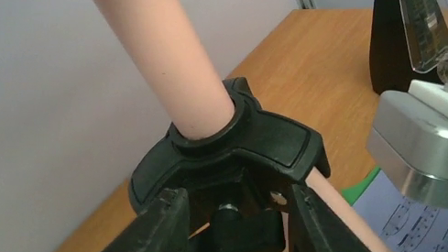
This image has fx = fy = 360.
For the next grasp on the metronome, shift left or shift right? Right
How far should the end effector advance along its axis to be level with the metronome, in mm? 339 mm
